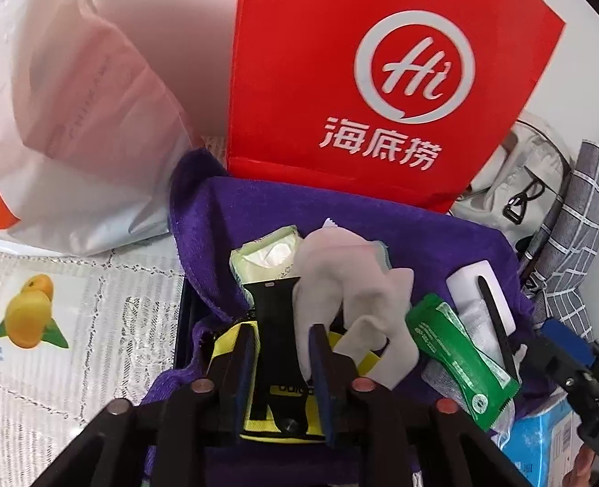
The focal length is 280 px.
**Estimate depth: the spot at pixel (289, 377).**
4.8 in

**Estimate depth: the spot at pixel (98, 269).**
6.9 in

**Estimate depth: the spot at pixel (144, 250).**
7.8 in

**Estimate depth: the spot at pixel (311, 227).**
8.9 in

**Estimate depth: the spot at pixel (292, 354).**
4.8 in

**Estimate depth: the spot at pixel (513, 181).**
9.5 in

